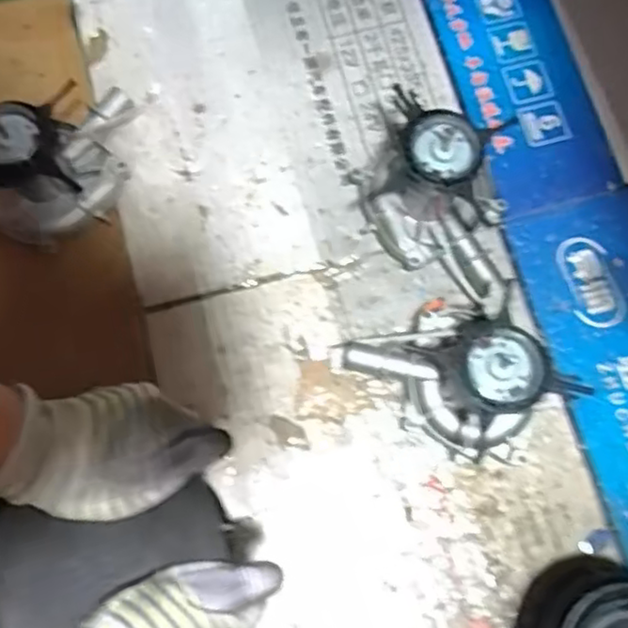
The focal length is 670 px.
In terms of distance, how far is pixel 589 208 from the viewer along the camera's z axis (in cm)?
59.5

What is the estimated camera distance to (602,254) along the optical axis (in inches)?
23.10

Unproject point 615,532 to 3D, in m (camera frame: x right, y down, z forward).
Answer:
(0.236, 0.171, 0.525)

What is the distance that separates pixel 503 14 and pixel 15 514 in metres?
0.590

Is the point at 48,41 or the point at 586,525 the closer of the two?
the point at 586,525

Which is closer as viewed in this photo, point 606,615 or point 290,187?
point 606,615

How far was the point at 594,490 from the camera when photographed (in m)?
0.535

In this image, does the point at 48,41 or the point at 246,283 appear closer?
the point at 246,283

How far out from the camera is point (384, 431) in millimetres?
544

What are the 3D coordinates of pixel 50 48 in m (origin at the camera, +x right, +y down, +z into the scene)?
(-0.251, -0.253, 0.639)

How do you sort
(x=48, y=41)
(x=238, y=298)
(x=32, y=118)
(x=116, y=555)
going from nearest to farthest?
1. (x=116, y=555)
2. (x=32, y=118)
3. (x=238, y=298)
4. (x=48, y=41)

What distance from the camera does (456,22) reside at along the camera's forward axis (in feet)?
2.076

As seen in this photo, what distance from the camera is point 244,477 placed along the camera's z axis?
0.535 meters

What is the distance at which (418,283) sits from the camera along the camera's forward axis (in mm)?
576

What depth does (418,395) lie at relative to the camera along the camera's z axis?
0.526 metres

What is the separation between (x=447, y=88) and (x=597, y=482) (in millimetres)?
369

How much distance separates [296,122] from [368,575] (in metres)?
0.392

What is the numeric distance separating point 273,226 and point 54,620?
0.347 meters

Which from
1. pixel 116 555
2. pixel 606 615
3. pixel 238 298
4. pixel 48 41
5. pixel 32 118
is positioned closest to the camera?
pixel 116 555

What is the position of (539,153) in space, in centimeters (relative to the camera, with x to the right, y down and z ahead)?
(20.2, -14.4, 60.2)

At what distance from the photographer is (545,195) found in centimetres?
59.5

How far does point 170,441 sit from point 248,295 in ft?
0.675

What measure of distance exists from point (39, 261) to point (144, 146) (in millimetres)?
140
